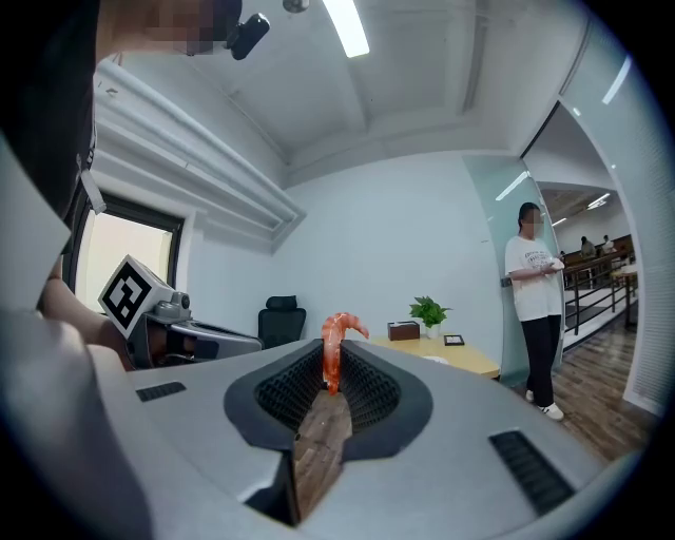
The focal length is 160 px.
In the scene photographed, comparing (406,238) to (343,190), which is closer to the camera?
(406,238)

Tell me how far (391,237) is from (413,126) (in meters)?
1.741

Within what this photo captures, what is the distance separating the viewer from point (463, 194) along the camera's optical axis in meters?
1.257

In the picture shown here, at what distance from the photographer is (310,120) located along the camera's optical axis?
5.890 feet

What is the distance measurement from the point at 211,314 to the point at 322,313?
105.0 cm

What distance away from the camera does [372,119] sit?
1.841m

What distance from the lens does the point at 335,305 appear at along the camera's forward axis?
1.565 meters

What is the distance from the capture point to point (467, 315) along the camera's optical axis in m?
1.125

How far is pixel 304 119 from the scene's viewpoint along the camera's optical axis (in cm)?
176.0

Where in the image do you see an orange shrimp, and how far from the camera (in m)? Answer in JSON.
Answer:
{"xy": [333, 344], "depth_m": 0.108}

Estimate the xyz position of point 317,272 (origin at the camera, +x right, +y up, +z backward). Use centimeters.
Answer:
(-18.7, -7.4, -168.0)

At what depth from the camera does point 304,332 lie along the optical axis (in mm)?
1644

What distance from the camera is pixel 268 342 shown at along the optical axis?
1.381 m

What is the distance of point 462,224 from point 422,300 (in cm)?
94.6

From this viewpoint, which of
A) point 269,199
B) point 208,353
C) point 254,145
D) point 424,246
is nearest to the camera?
point 208,353

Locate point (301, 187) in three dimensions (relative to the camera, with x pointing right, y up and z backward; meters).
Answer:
(-0.453, 1.038, -1.947)

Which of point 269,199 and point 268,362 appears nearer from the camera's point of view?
point 268,362

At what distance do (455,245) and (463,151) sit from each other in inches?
46.37
